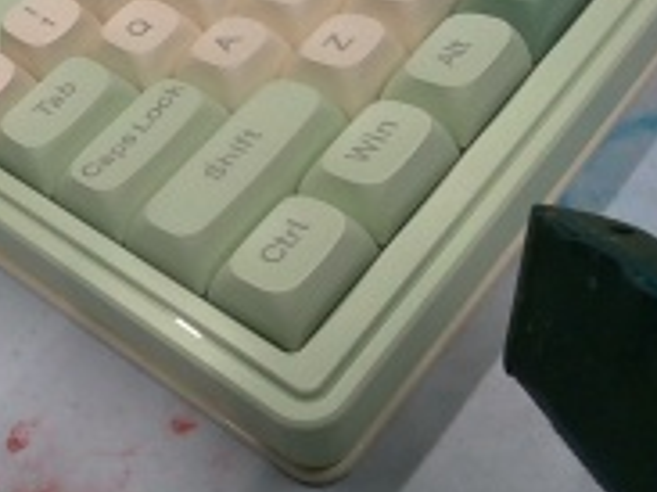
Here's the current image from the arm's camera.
- Say whether the green Ctrl key at pixel (292, 256) is located less than 0.3 m from the camera that shot this.
(A) No (B) Yes
- (B)
- What is the depth value of the spot at pixel (156, 152)?
(A) 0.13 m (B) 0.06 m (C) 0.57 m (D) 0.27 m
- (A)
- From this vantage point, how far off is the spot at pixel (346, 55)?
(A) 0.14 m (B) 0.25 m (C) 0.08 m (D) 0.04 m
- (A)
